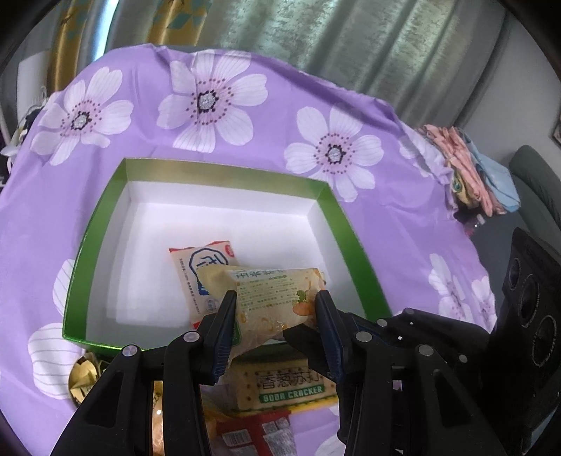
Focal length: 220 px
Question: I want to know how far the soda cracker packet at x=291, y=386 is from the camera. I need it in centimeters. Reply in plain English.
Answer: The soda cracker packet at x=291, y=386 lies at roughly 15.7 centimeters from the camera.

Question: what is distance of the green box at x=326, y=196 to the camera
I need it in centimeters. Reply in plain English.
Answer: The estimated depth of the green box at x=326, y=196 from the camera is 28.8 centimeters.

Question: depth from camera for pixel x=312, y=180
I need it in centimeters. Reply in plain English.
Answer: Pixel x=312, y=180 lies at roughly 28.0 centimeters from the camera.

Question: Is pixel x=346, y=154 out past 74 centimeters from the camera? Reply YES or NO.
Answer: NO

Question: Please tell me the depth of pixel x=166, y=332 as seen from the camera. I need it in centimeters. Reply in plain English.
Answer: The z-distance from the camera to pixel x=166, y=332 is 16.3 centimeters.

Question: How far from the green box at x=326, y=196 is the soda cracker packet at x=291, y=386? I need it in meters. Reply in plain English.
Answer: The segment joining the soda cracker packet at x=291, y=386 and the green box at x=326, y=196 has a length of 0.235 meters.

